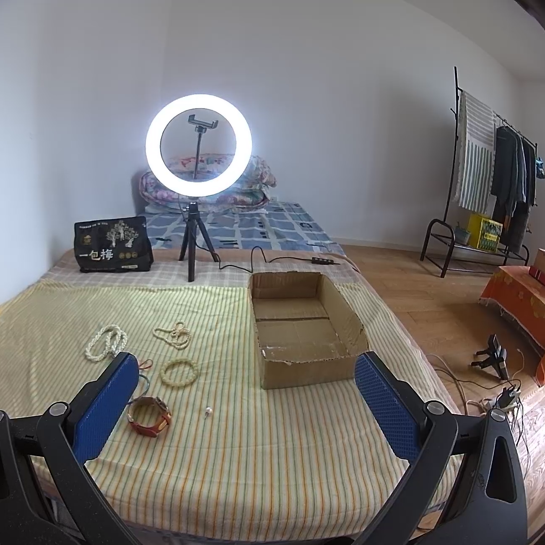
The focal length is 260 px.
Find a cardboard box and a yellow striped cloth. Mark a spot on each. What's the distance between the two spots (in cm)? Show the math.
Cardboard box: at (311, 336), depth ≈ 45.1 cm
Yellow striped cloth: at (292, 464), depth ≈ 24.1 cm
Difference in the image plane ≈ 13.0 cm
Depth difference = 45.1 - 24.1 = 21.0 cm
Distance = √(difference in the image plane² + depth difference²) = √(13.0² + 21.0²) = 24.7 cm
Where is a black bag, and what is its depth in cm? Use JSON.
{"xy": [118, 245], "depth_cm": 64.7}
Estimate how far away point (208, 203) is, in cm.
135.0
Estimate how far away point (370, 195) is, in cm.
176.0
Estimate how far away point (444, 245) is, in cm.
182.5
